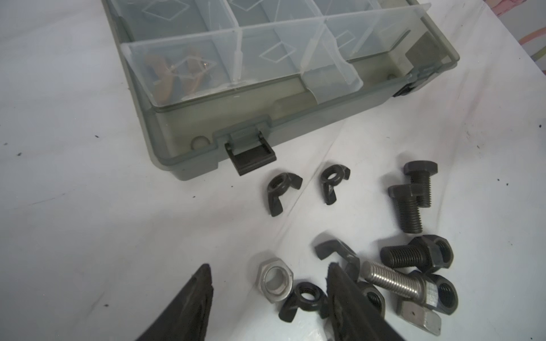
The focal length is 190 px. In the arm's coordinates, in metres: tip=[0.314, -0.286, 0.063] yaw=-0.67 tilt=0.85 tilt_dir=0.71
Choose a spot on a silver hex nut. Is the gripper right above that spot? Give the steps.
Silver hex nut: pixel (276, 283)
Spot straight below the gripper: (253, 265)
Error right in the picture: about 0.015 m
Error up in the picture: about -0.011 m
Picture right, in the arm's axes = (cos(yaw), sin(yaw)) = (cos(-0.67), sin(-0.67)) = (0.784, -0.621)
Picture up, in the arm's axes = (-sin(yaw), cos(yaw)) = (0.621, 0.784)
Move = error right * picture right + error up * picture up = 0.015 * (0.784, -0.621) + (-0.011) * (0.621, 0.784) = (0.005, -0.018) m
New position = tip + move = (0.314, -0.286) + (0.005, -0.018) = (0.319, -0.304) m
Length of the move = sqrt(0.005^2 + (-0.018)^2) = 0.019 m
Lined up (within 0.02 m)? 0.019 < 0.02, so yes
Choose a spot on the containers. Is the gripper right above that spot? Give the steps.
Containers: pixel (265, 53)
Spot straight below the gripper: (253, 265)
Error right in the picture: about 0.000 m
Error up in the picture: about 0.150 m
Picture right, in the arm's axes = (cos(yaw), sin(yaw)) = (cos(-0.67), sin(-0.67)) = (0.784, -0.621)
Picture up, in the arm's axes = (-sin(yaw), cos(yaw)) = (0.621, 0.784)
Move = error right * picture right + error up * picture up = 0.000 * (0.784, -0.621) + 0.150 * (0.621, 0.784) = (0.093, 0.118) m
New position = tip + move = (0.314, -0.286) + (0.093, 0.118) = (0.407, -0.168) m
Length of the move = sqrt(0.093^2 + 0.118^2) = 0.150 m
Lined up (within 0.02 m)? 0.150 >= 0.02, so no
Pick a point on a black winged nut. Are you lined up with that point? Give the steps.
Black winged nut: pixel (304, 300)
Spot straight below the gripper: (253, 265)
Error right in the picture: about 0.034 m
Error up in the picture: about -0.020 m
Picture right, in the arm's axes = (cos(yaw), sin(yaw)) = (cos(-0.67), sin(-0.67)) = (0.784, -0.621)
Picture up, in the arm's axes = (-sin(yaw), cos(yaw)) = (0.621, 0.784)
Move = error right * picture right + error up * picture up = 0.034 * (0.784, -0.621) + (-0.020) * (0.621, 0.784) = (0.014, -0.037) m
New position = tip + move = (0.314, -0.286) + (0.014, -0.037) = (0.328, -0.323) m
Length of the move = sqrt(0.014^2 + (-0.037)^2) = 0.040 m
Lined up (within 0.02 m)? 0.040 >= 0.02, so no
